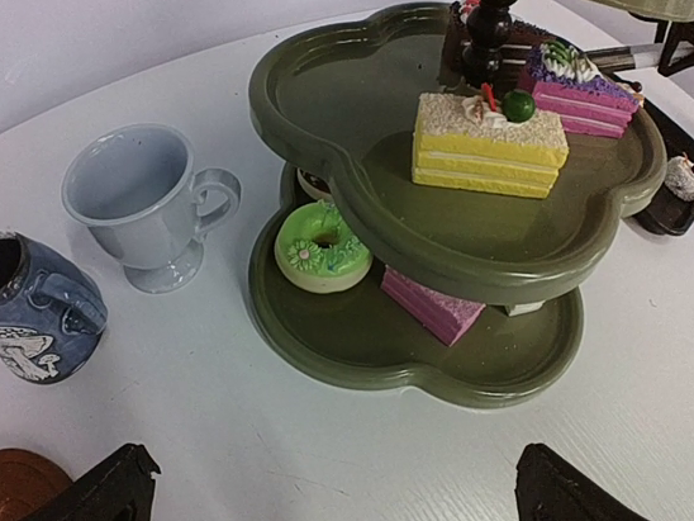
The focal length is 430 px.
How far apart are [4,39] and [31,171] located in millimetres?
164

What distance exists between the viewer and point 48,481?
0.201 meters

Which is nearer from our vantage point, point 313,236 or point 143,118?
point 313,236

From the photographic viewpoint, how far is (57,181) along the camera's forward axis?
1.138 feet

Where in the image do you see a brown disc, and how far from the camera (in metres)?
(1, 495), 0.188 metres

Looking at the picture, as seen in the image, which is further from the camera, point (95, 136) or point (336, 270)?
point (95, 136)

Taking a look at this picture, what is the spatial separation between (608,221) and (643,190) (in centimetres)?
4.0

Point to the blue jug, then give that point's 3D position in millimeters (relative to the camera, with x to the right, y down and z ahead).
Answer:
[27, 304], at (-186, 27, 203)

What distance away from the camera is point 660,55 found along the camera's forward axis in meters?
0.371

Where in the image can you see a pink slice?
[432, 304]

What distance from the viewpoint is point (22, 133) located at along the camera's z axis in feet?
1.259

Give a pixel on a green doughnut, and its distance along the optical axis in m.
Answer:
(321, 245), 0.297 m

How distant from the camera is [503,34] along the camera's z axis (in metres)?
0.181

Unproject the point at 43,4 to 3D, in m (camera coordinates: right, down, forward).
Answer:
(-0.328, -0.277, 0.329)

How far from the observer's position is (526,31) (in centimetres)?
23.2

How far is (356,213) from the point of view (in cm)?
17.2

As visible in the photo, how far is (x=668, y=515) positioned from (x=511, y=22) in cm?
34.2

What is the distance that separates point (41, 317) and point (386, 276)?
22.6 cm

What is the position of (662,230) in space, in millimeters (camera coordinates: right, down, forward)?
(316, -29, 351)

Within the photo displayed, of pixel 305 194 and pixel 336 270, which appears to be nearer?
pixel 336 270

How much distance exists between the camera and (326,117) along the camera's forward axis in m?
0.212

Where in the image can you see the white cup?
(147, 203)

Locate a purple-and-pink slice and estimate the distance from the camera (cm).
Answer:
(584,89), 19.6 cm
